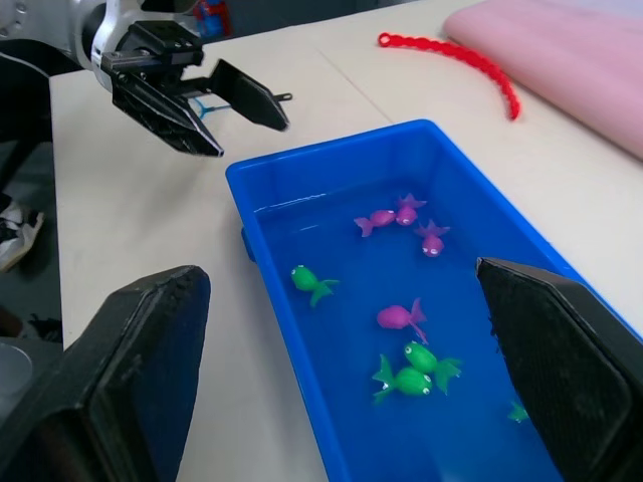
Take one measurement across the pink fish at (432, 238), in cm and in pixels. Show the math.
Physical size: about 2.6 cm
Endpoints: (415, 232), (443, 243)
Apparent size = sqrt((443 - 415)^2 + (243 - 232)^2) = 30 px
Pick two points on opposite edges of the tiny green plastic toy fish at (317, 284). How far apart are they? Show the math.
Physical size: about 3.0 cm
Endpoints: (302, 265), (326, 295)
Apparent size = sqrt((326 - 302)^2 + (295 - 265)^2) = 38 px
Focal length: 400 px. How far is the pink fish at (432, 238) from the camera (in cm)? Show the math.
Depth = focal length * physical size / apparent size = 400 * 2.6 / 30 = 34.7 cm
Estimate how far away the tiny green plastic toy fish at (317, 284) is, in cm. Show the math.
Depth = focal length * physical size / apparent size = 400 * 3.0 / 38 = 31.6 cm
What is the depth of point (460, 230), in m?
0.340
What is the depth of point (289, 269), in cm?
32.3
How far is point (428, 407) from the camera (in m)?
0.254
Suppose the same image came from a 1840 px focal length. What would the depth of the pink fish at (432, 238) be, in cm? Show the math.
Depth = focal length * physical size / apparent size = 1840 * 2.6 / 30 = 159.5 cm
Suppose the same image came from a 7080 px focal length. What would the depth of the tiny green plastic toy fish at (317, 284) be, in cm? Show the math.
Depth = focal length * physical size / apparent size = 7080 * 3.0 / 38 = 558.9 cm
